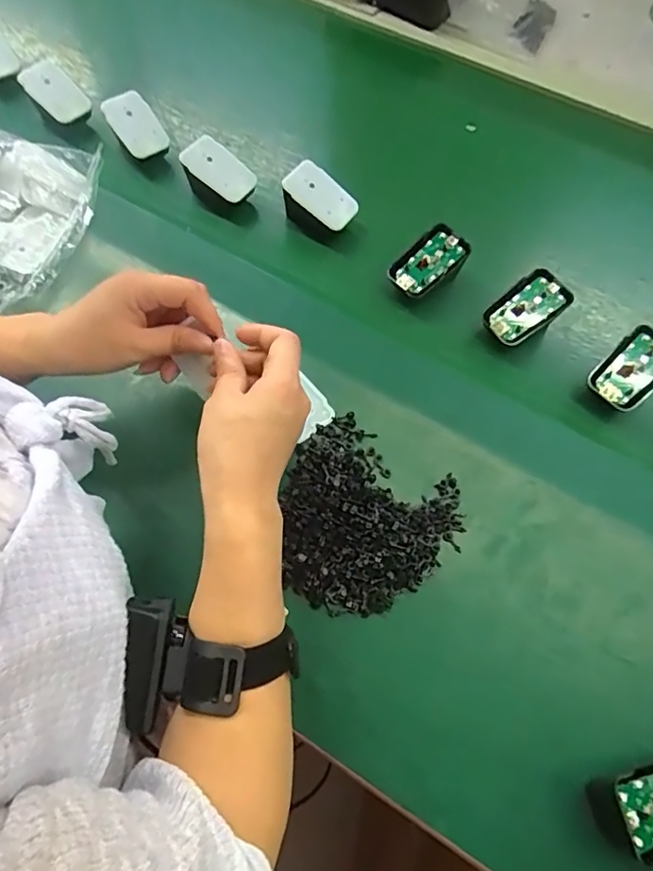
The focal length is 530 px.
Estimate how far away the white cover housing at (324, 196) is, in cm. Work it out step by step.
Opposite edges: (292, 170), (349, 222)
True size ≈ 7.2 cm
Size in pixels = √((349 - 292)² + (222 - 170)²) = 77 px
Depth = focal length × true size / size in pixels = 530 × 7.2 / 77 = 49.6 cm
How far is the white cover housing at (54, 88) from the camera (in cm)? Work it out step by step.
Opposite edges: (30, 66), (81, 117)
True size ≈ 7.5 cm
Size in pixels = √((81 - 30)² + (117 - 66)²) = 72 px
Depth = focal length × true size / size in pixels = 530 × 7.5 / 72 = 55.2 cm
